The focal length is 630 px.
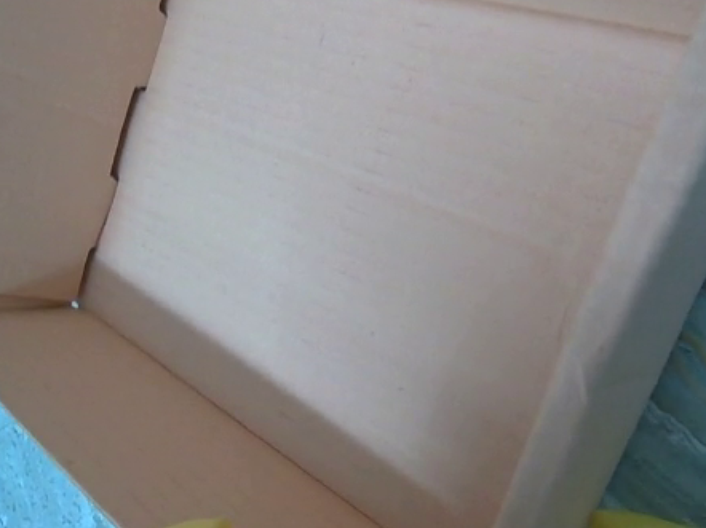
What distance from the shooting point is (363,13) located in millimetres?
133

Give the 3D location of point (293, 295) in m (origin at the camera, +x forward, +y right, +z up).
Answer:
(0.137, -0.013, -0.007)

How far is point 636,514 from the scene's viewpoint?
0.082m

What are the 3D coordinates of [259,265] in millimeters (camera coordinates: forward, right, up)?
(144, -21, -1)

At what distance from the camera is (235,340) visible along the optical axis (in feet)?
0.480

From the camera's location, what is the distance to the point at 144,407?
142 mm

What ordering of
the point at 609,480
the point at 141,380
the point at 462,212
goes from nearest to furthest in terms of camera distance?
the point at 609,480 < the point at 462,212 < the point at 141,380

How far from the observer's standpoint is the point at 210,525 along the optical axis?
0.086 meters

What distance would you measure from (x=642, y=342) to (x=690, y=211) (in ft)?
0.056

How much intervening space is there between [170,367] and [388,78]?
8.8 centimetres

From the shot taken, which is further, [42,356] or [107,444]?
[42,356]

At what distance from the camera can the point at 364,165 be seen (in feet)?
0.423

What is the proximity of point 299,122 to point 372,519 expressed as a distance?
0.086 metres

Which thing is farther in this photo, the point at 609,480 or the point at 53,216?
the point at 53,216

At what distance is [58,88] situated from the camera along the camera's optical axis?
15.8cm

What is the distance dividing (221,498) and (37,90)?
0.346ft

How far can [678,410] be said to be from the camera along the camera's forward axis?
0.091 m

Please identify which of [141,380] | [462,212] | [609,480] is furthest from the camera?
[141,380]

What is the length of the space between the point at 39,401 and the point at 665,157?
129 millimetres

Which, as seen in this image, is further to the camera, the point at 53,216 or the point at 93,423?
the point at 53,216

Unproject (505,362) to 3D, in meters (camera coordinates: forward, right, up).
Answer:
(0.107, 0.027, -0.017)

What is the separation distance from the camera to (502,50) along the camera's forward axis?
0.113 m

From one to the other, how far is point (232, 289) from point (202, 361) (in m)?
0.020
